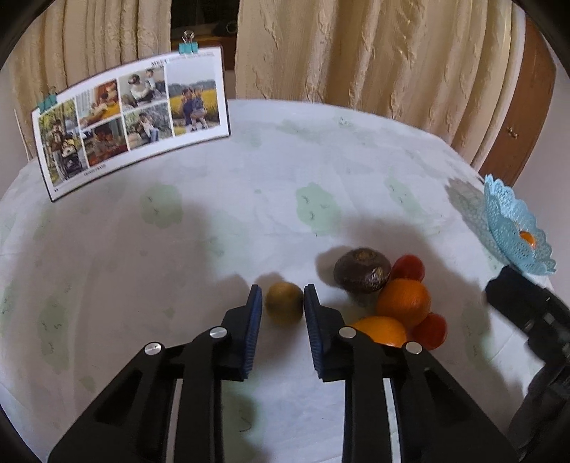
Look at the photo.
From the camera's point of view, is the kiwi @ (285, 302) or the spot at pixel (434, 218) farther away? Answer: The spot at pixel (434, 218).
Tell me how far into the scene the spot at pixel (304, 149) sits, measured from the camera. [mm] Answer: 281 mm.
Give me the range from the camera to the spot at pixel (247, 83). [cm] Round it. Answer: 50 cm.
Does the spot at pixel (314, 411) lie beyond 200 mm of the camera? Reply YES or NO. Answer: NO.
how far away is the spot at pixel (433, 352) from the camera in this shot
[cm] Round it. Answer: 12 cm.
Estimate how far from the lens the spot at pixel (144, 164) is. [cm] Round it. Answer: 23 cm.
